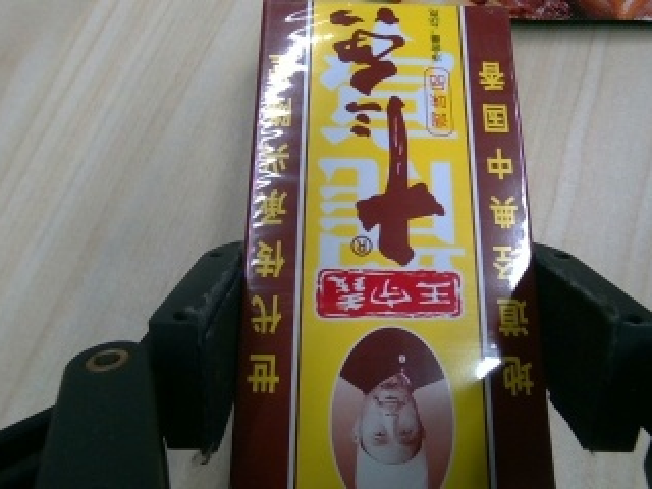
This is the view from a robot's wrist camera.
Relative to the camera, is the yellow-and-maroon packet located at (392, 245) nearer than point (561, 424)?
1) Yes 2) No
Answer: 1) Yes
What distance separates point (43, 178) from the camera?
1) 4.7 in 2) 16.8 in 3) 8.9 in 4) 2.5 in
Answer: 1) 4.7 in
How far back from the lens is point (447, 420)?
1) 2.8 in 2) 0.7 in 3) 5.4 in 4) 1.4 in
Answer: 1) 2.8 in
What's the z-distance of point (538, 451) from the camera?
1) 5.8 in 2) 1.3 in 3) 2.7 in 4) 0.6 in
Answer: 3) 2.7 in
From the camera, how far is point (469, 288)?
1) 5.6 in 2) 10.4 in 3) 19.5 in 4) 3.0 in
Answer: 4) 3.0 in
